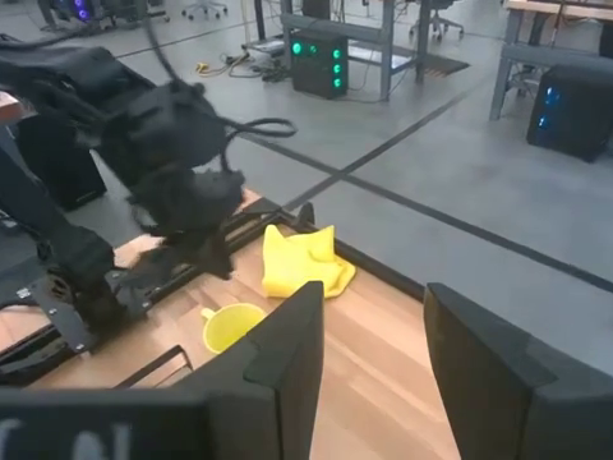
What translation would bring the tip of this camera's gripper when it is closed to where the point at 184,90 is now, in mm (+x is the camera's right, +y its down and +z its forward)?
(-130, -146, 286)

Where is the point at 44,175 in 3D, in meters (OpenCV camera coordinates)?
(-1.411, -0.293, 2.389)

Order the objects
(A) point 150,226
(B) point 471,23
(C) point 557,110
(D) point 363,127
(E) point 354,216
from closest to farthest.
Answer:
(A) point 150,226
(E) point 354,216
(C) point 557,110
(D) point 363,127
(B) point 471,23

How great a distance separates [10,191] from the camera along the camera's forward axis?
1.851 ft

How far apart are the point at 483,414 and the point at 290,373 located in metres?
0.04

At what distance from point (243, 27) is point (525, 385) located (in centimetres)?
577.2

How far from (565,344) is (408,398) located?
132.4cm

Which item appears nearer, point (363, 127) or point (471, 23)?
point (363, 127)

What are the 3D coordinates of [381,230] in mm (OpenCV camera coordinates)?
(391, 3, 2185)

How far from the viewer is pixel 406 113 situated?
3.26m

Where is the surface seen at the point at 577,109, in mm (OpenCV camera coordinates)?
(1687, -752, 2487)

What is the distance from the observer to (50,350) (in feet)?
2.18

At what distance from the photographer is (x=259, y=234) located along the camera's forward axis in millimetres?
864

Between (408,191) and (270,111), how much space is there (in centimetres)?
150.7

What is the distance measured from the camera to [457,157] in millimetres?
2687

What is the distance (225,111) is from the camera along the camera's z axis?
3489mm

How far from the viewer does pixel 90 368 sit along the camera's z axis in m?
0.65

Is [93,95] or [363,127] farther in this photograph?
[363,127]

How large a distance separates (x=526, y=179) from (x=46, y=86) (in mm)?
2578

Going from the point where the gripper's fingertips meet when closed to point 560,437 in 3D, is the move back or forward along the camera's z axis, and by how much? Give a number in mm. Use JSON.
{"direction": "back", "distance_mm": 57}

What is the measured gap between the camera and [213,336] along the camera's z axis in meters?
0.59

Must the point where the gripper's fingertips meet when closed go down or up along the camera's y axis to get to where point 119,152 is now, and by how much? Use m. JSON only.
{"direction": "up", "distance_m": 0.093}

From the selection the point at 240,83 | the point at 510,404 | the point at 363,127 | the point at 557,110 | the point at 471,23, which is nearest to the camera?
the point at 510,404

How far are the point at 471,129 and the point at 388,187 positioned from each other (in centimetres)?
98.9

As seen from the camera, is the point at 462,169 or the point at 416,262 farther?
the point at 462,169

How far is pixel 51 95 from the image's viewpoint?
0.41m

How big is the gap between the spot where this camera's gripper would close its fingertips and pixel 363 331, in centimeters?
57.2
